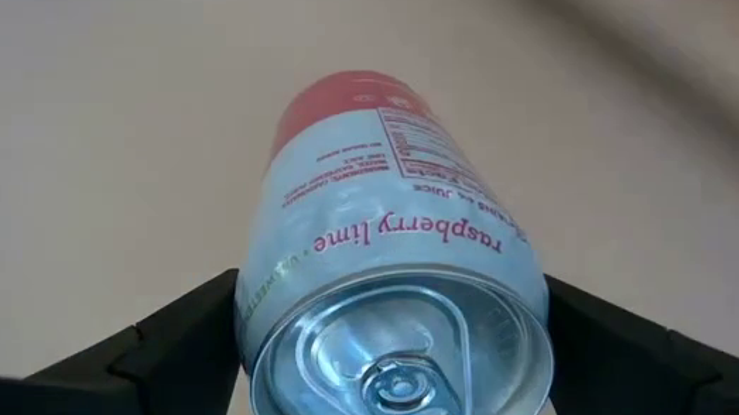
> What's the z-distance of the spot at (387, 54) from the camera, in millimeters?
267 millimeters.
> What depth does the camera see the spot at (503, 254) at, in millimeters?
The spot at (503, 254) sits about 78 millimeters away.
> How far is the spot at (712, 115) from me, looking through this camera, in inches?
It's roughly 9.5 inches from the lens.
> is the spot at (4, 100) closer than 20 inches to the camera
yes
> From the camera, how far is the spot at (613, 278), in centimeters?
Estimated at 23.8 centimeters.
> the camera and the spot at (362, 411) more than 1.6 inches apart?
yes
